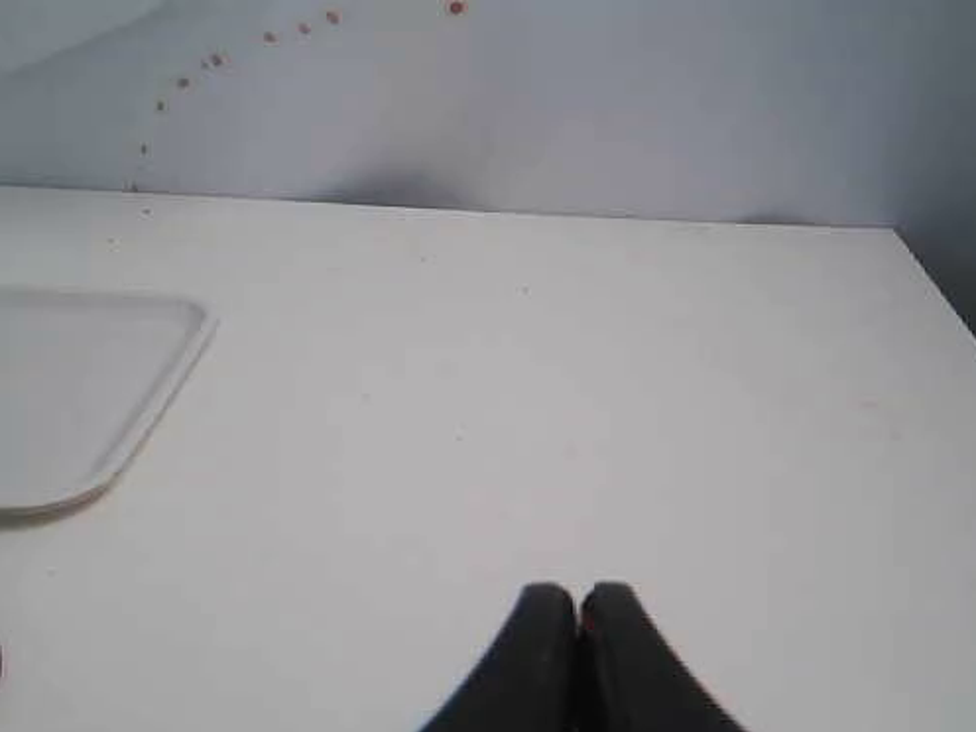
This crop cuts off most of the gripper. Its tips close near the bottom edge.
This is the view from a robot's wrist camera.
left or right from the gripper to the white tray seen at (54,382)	left
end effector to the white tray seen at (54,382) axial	0.358 metres
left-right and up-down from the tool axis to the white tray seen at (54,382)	left by 0.245 metres, down by 0.071 metres
